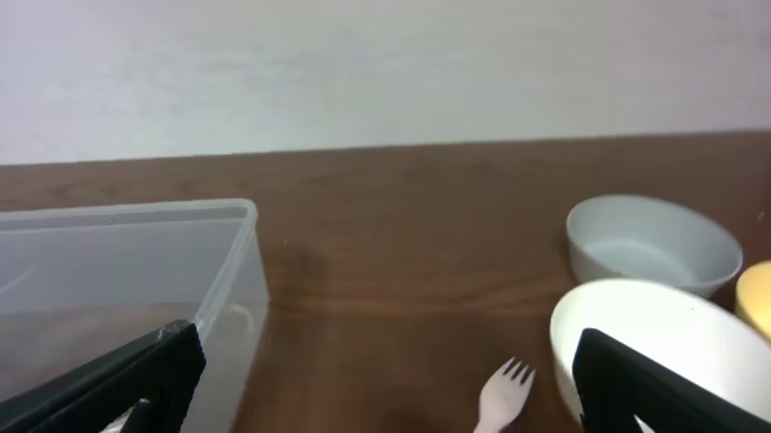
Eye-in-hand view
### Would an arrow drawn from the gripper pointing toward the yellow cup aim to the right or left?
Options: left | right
right

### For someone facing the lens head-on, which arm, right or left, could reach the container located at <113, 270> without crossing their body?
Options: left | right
right

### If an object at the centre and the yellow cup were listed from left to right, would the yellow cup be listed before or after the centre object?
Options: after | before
after

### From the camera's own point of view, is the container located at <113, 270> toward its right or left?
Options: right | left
left

